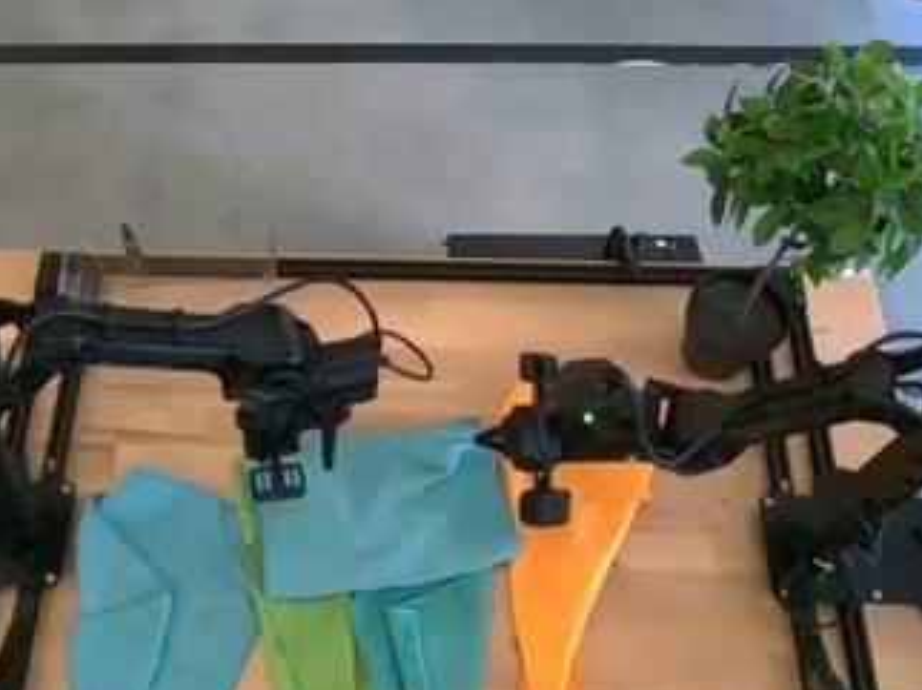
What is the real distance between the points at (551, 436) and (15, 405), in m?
0.504
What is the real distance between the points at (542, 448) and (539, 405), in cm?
8.1
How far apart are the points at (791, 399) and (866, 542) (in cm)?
24.1
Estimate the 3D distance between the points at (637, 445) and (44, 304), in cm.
53.6
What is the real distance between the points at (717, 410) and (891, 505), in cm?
19.4
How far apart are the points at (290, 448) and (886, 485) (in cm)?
57.7
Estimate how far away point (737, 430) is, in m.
0.820
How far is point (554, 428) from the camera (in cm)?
93.2
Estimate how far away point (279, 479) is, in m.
0.944
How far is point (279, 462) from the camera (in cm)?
95.0
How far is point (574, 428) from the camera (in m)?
0.937
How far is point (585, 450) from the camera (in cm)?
93.4
